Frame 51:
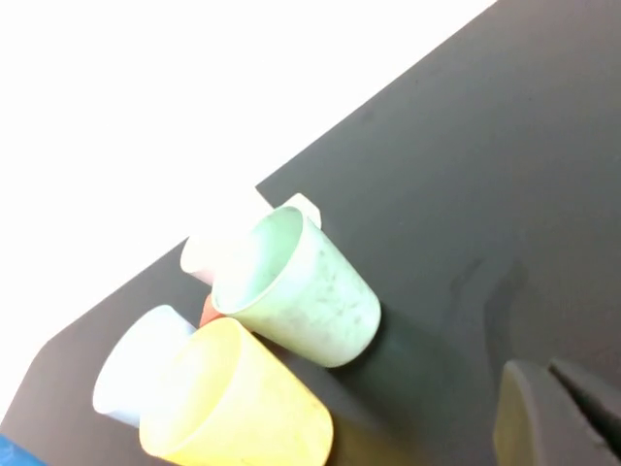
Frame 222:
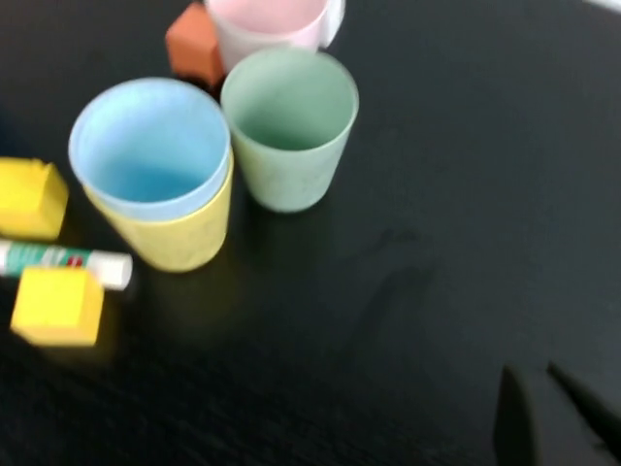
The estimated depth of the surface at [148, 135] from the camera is 338 millimeters.
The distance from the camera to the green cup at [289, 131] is 411 millimeters.
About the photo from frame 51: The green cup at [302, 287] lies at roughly 322 millimeters from the camera.
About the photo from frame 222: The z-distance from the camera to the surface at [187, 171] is 370 millimeters.
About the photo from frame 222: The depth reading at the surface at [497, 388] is 360 millimeters.
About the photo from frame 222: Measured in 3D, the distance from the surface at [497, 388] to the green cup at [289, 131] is 217 millimeters.
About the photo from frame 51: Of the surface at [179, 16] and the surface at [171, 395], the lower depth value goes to the surface at [171, 395].
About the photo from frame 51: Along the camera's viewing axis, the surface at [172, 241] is 734 millimeters out.
